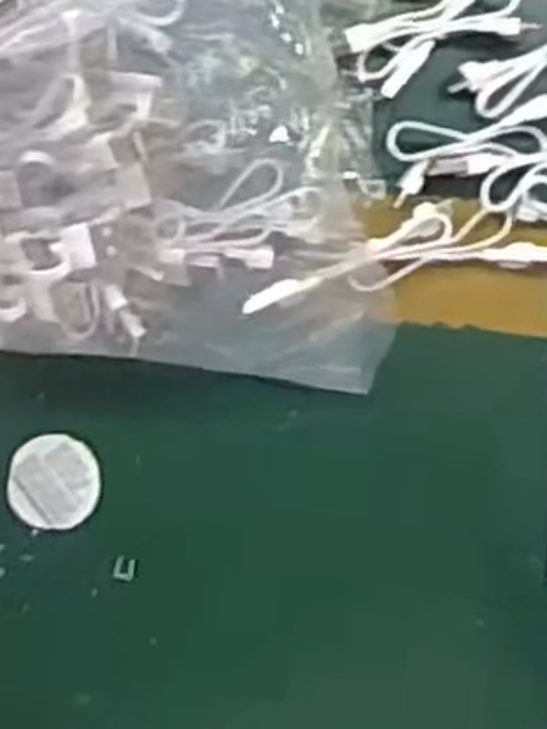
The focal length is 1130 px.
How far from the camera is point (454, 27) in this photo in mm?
407

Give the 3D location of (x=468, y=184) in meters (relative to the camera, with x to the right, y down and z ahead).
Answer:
(0.072, -0.067, 0.416)

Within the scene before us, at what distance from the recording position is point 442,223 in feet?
1.34

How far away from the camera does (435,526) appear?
0.50 meters

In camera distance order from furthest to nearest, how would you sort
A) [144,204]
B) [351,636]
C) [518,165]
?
[351,636] → [518,165] → [144,204]

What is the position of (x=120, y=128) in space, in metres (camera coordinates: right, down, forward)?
(-0.048, -0.074, 0.351)

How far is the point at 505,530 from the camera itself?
1.644 feet

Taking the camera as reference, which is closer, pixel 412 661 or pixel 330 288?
pixel 330 288

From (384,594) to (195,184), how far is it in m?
0.21

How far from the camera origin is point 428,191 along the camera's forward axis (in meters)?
0.41

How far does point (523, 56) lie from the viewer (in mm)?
417

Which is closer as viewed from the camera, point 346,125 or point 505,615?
point 346,125

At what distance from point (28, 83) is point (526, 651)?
318 millimetres

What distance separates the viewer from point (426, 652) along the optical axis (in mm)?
501

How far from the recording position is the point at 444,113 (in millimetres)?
423

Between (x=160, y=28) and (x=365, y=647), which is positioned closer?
(x=160, y=28)

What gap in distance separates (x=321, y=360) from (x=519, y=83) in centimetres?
12.6

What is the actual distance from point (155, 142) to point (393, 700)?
26.6 centimetres

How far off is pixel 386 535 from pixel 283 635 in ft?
0.20

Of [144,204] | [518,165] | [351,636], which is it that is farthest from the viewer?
[351,636]

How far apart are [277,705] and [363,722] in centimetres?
3.9

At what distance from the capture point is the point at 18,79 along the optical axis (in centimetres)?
36.0

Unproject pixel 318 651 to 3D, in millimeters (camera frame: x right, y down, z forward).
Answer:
(19, 124, 495)
